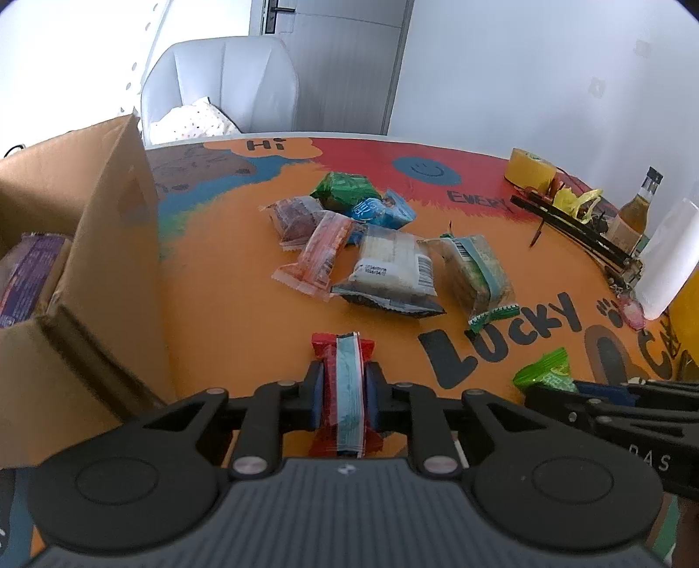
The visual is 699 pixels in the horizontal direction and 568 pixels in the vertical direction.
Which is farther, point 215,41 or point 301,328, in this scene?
point 215,41

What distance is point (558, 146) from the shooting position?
0.73 m

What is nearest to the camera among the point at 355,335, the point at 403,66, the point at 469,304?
the point at 355,335

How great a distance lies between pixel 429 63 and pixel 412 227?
1.52 m

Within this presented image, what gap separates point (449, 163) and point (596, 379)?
0.37 m

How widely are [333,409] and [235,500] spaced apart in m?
0.07

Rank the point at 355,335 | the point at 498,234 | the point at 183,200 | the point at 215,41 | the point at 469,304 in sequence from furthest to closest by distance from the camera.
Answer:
1. the point at 215,41
2. the point at 498,234
3. the point at 183,200
4. the point at 469,304
5. the point at 355,335

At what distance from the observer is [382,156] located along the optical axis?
0.42 meters

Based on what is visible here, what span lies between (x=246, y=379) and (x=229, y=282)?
7.7 cm

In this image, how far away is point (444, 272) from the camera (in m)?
0.25

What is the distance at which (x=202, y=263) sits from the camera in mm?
224

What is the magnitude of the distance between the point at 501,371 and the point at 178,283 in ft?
0.74

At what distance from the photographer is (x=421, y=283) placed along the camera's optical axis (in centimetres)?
19.6

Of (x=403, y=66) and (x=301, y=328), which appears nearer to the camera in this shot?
(x=301, y=328)

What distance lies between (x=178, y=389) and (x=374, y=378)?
0.11m

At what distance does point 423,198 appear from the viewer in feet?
1.12

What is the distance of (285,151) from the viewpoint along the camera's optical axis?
394mm

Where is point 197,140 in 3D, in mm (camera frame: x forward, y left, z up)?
(406, 216, 224)

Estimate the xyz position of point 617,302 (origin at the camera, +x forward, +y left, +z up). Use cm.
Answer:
(26.8, -30.6, -1.0)

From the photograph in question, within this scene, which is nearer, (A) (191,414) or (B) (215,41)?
(A) (191,414)

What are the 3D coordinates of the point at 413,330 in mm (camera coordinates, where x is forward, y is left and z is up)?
(206, -45, -24)

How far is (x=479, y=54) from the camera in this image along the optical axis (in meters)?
0.95

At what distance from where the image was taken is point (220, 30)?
1211 mm
